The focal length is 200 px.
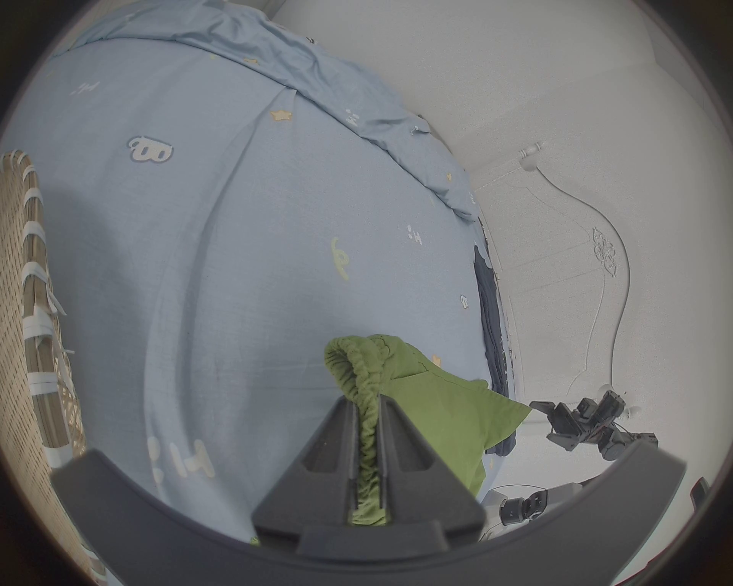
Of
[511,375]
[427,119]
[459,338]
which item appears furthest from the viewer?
[427,119]

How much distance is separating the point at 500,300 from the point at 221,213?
1.01 m

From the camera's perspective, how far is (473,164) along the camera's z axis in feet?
3.68

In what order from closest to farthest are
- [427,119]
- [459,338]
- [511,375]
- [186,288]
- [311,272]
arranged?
[186,288] → [311,272] → [459,338] → [511,375] → [427,119]

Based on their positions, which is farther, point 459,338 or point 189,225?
point 459,338

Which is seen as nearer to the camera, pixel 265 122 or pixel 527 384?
pixel 265 122

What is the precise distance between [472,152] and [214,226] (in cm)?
167.3

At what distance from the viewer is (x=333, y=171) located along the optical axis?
0.26 m

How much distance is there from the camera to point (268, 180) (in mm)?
181

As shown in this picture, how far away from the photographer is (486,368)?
484mm

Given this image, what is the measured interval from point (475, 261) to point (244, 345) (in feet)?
2.37

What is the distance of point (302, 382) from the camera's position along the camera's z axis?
0.511ft

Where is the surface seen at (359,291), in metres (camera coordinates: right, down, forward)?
(-0.009, -0.002, 0.230)

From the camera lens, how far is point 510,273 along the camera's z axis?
0.84m

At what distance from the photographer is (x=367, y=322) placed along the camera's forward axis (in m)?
0.23

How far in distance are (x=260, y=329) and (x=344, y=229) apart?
15.7 cm

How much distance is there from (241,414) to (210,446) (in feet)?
0.11

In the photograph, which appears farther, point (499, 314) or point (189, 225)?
point (499, 314)

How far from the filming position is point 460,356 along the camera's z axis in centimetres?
37.7

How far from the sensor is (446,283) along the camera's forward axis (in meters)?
0.41

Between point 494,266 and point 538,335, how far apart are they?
0.40 meters

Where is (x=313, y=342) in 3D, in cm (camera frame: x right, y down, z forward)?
(-4.8, 4.5, 17.4)

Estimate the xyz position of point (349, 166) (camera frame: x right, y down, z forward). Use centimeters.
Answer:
(-2.8, -20.9, 29.0)
